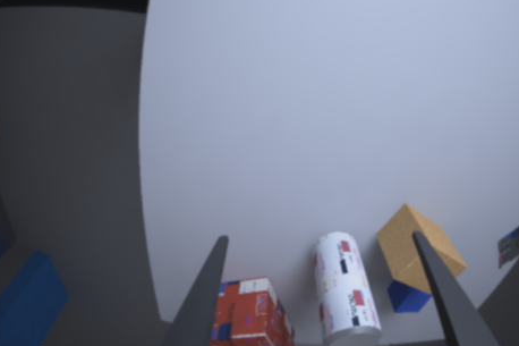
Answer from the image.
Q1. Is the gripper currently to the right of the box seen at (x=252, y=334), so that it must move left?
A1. yes

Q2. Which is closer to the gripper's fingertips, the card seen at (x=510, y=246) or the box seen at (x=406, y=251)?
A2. box

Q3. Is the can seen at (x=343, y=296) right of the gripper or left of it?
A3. right

